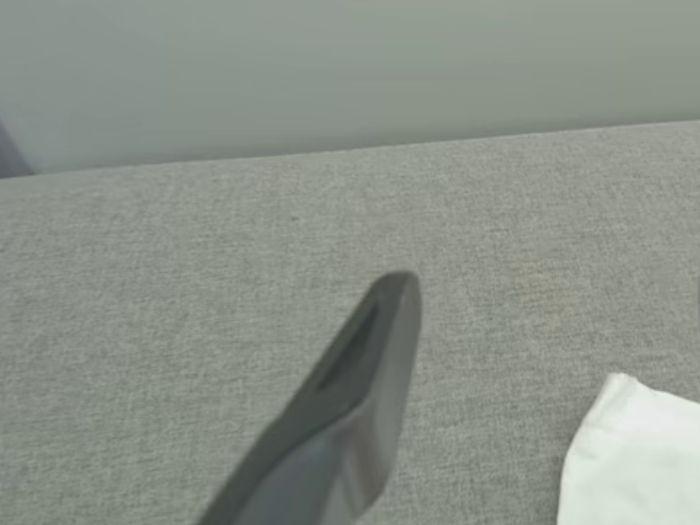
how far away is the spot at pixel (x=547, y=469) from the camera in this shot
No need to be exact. 20 centimeters
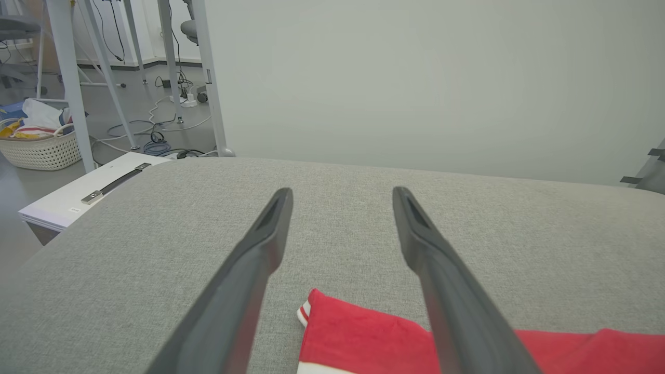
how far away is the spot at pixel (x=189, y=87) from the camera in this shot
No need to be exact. 199 centimeters
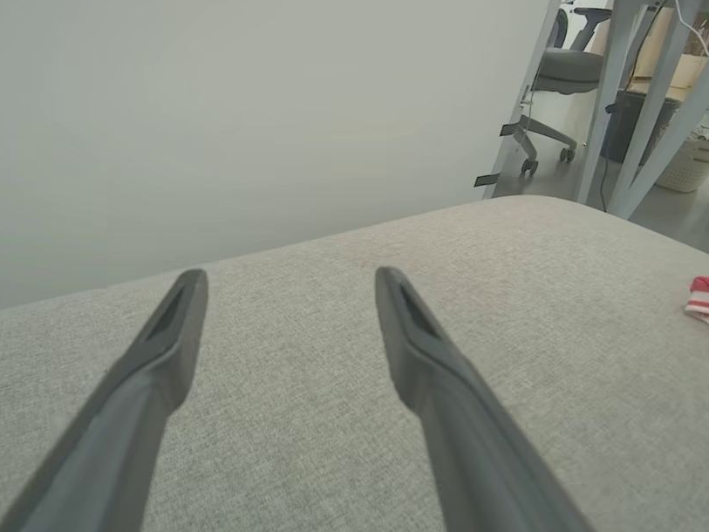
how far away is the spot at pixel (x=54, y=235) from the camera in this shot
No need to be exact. 41 centimeters
